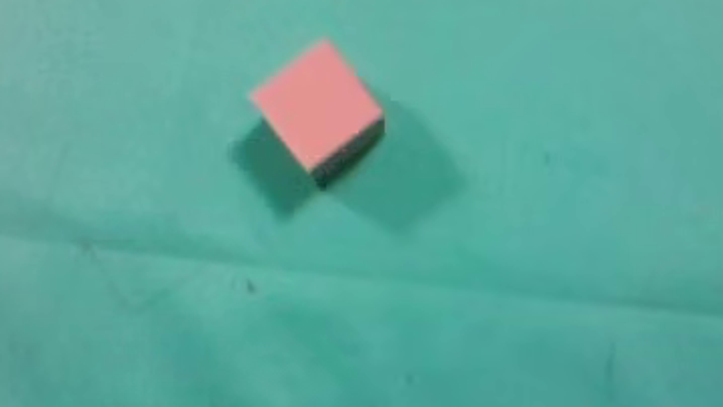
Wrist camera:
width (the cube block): 3.1 centimetres
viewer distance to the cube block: 30.6 centimetres
